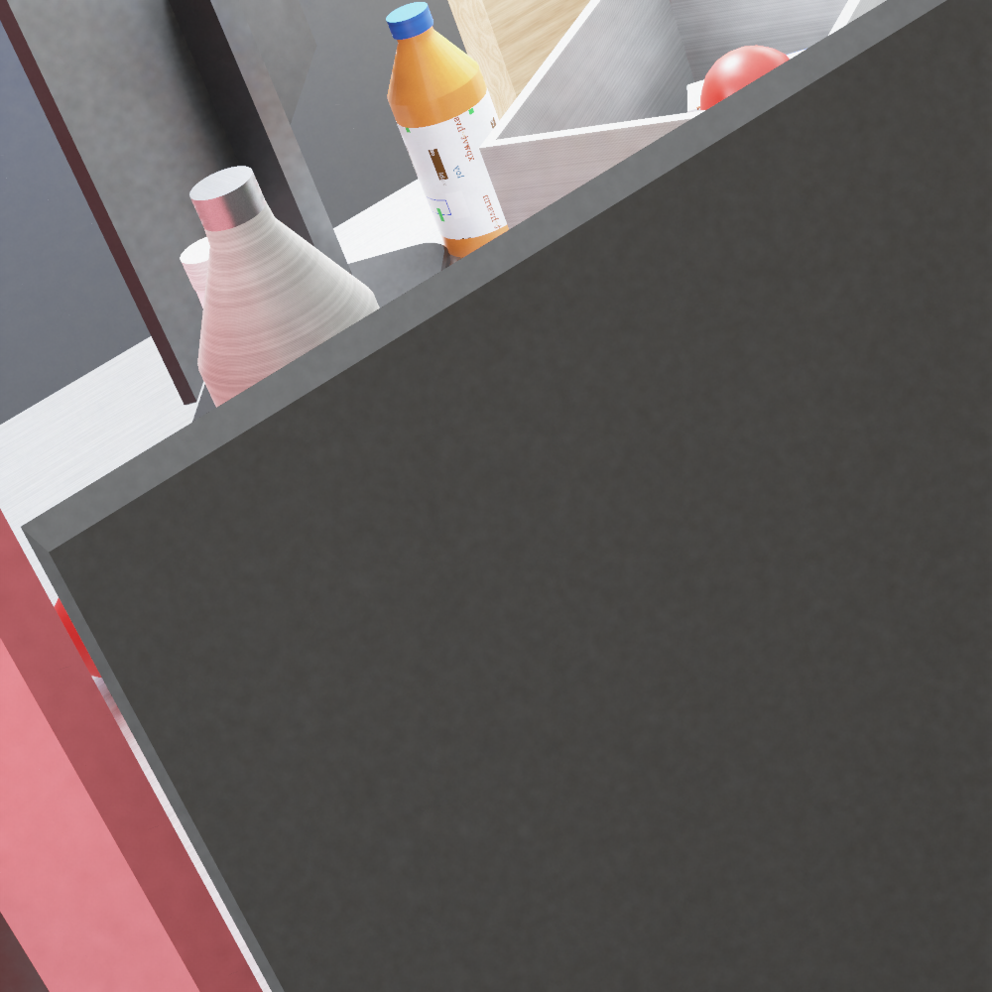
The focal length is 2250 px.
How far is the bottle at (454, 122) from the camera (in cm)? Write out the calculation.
True size ≈ 6.6 cm
Endpoints: (404, 142), (493, 108)
Apparent size = sqrt((493 - 404)^2 + (142 - 108)^2) = 95 px
Distance from the camera = focal length * true size / apparent size = 2250 * 6.6 / 95 = 156.3 cm
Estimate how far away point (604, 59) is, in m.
1.442
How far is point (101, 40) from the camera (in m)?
1.261
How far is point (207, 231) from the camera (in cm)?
100.1
